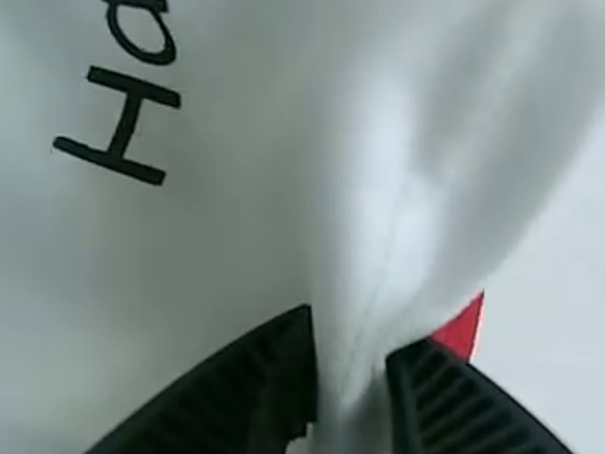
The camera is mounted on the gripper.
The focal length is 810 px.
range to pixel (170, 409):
4 inches
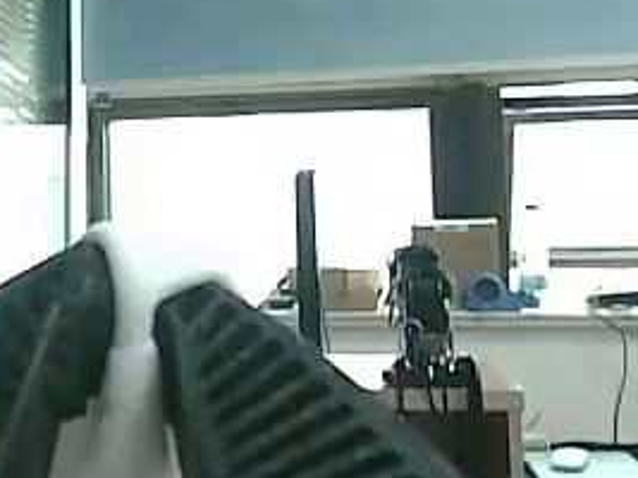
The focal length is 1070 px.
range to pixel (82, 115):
94 inches
